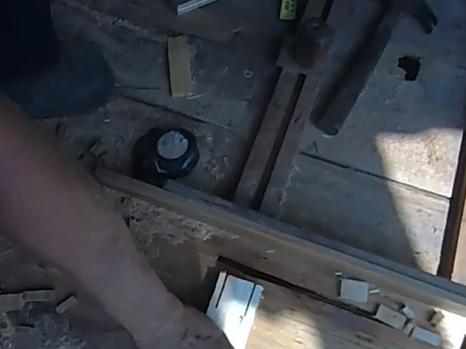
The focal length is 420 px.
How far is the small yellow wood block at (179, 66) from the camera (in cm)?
61.1
